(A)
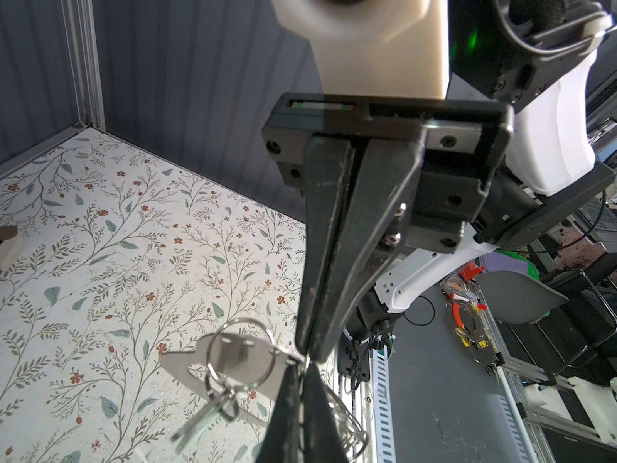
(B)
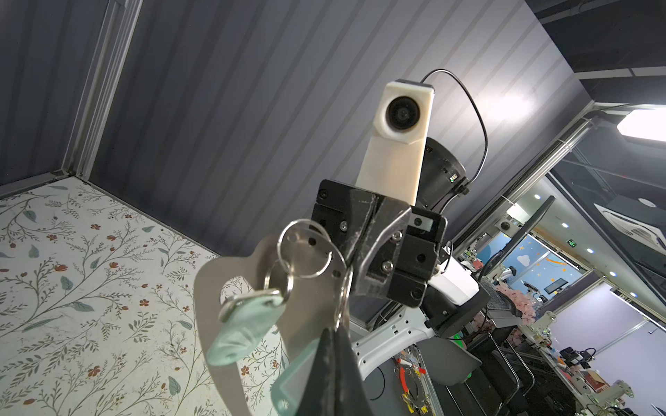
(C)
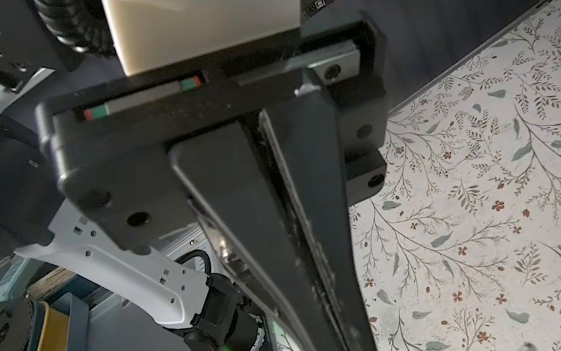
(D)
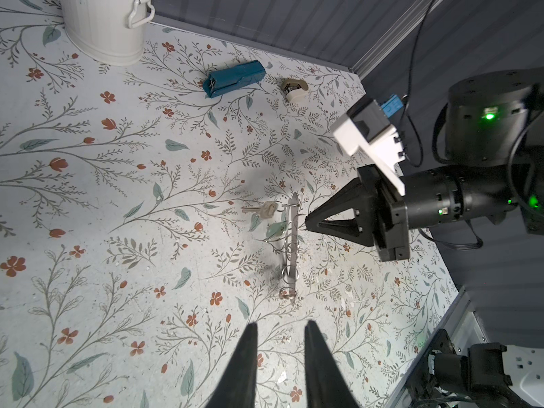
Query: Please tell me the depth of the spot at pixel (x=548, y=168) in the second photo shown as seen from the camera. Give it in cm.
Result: 64.3 centimeters
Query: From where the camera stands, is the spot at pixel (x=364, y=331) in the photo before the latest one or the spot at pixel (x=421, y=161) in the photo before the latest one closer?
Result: the spot at pixel (x=364, y=331) in the photo before the latest one
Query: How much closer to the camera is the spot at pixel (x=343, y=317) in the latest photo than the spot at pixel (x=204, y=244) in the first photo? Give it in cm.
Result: 16.6 centimeters
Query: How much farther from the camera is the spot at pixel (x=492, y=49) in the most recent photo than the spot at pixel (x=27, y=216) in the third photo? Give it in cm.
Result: 13.1 centimeters
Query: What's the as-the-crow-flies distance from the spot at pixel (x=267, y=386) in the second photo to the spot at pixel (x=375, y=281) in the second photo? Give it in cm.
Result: 50.9 centimeters
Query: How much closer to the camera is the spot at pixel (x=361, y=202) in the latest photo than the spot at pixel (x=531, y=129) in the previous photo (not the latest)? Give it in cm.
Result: 32.2 centimeters
